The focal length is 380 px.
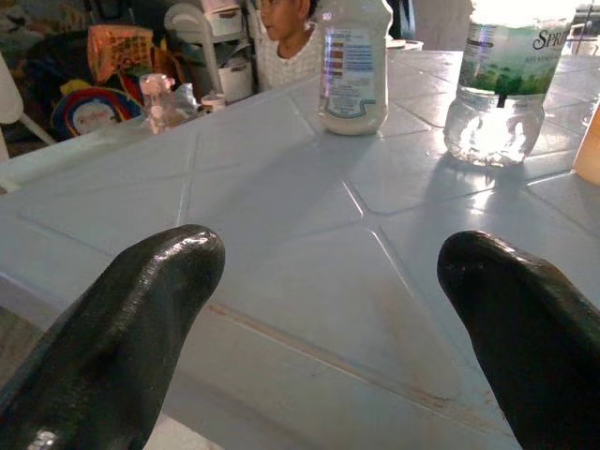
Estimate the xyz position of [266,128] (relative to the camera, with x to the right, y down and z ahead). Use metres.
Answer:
(-0.033, -0.088, 0.357)

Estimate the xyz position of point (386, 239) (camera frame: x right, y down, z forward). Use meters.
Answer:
(0.045, 0.008, 0.204)

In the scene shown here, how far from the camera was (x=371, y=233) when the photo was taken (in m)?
0.209

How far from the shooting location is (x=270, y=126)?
36.4cm

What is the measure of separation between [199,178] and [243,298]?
0.434 ft

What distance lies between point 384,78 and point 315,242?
175mm

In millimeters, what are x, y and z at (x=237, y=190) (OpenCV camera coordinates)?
(-43, -22, 258)

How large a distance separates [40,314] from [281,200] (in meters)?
0.140

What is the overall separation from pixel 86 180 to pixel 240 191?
11.9cm

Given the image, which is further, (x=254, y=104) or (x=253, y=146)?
(x=254, y=104)

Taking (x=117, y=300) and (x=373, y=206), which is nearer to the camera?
(x=117, y=300)

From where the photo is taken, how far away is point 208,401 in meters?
0.137

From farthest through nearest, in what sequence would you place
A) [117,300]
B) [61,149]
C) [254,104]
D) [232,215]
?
[61,149]
[254,104]
[232,215]
[117,300]

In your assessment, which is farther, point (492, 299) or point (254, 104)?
point (254, 104)

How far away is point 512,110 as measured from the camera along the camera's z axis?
241mm

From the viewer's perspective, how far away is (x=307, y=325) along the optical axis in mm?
156

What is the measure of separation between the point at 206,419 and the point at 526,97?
0.248 meters

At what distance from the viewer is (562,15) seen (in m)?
0.219

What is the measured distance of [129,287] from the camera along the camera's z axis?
0.066m

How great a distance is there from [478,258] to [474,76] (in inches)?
7.81

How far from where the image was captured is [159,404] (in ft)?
0.250

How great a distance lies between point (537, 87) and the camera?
0.233 metres

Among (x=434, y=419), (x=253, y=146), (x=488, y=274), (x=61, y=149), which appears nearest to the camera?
(x=488, y=274)
